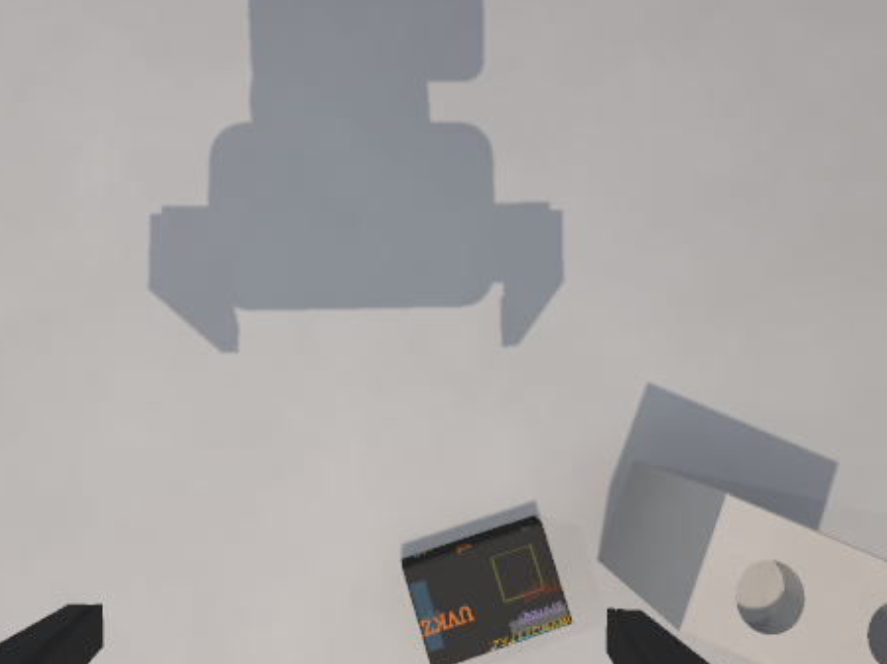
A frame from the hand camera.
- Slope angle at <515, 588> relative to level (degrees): 0
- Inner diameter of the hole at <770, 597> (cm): 1.9
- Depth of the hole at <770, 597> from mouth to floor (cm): 0.8
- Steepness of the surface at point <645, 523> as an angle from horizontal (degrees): 90
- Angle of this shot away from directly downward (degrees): 8
